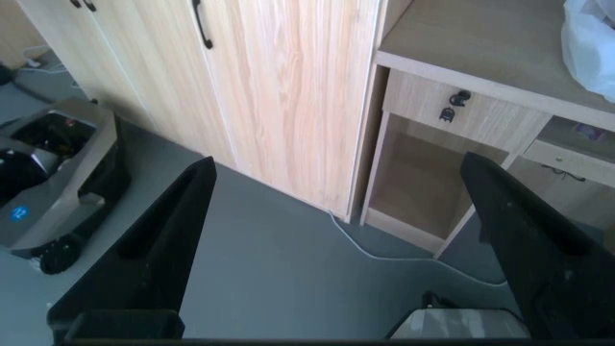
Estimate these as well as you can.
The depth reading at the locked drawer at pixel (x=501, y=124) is 60.8 cm.
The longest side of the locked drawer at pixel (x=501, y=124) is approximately 29.0 cm.
